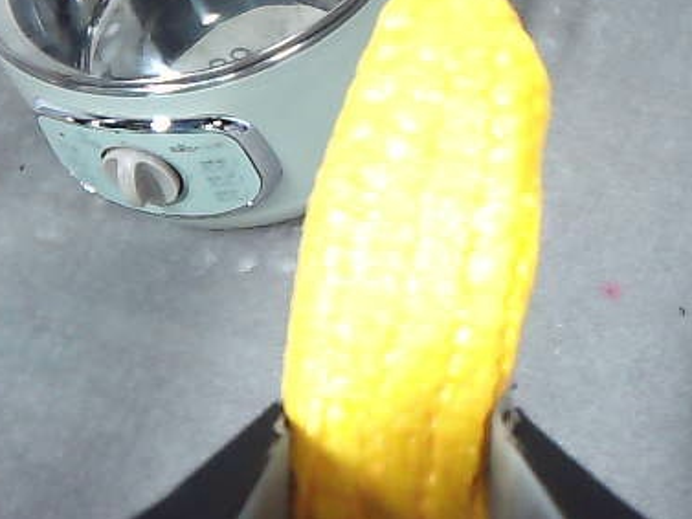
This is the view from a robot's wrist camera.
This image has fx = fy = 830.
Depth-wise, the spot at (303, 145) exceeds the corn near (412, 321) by 11.9 inches.
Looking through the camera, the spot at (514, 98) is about 4.6 inches away.
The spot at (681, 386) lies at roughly 15.7 inches from the camera.
